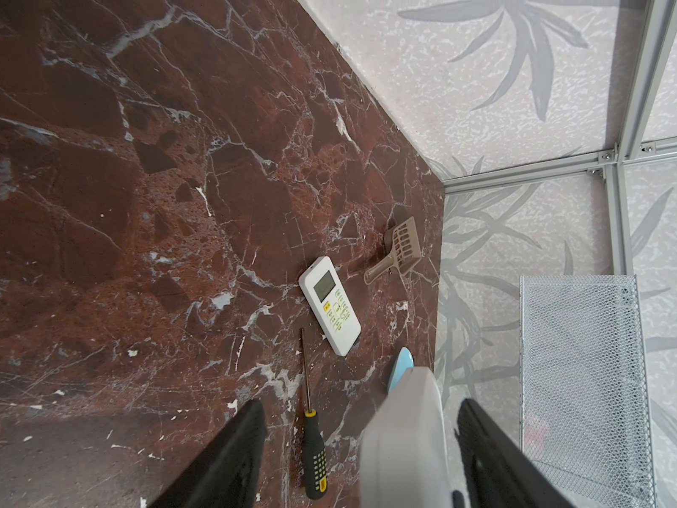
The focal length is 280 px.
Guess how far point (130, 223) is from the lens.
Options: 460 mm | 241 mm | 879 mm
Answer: 241 mm
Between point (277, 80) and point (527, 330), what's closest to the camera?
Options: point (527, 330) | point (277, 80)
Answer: point (277, 80)
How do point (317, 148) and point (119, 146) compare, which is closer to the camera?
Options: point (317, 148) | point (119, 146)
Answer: point (119, 146)
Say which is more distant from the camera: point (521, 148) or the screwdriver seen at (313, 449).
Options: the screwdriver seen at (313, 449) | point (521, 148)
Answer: point (521, 148)
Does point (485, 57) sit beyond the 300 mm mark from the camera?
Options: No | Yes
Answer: Yes
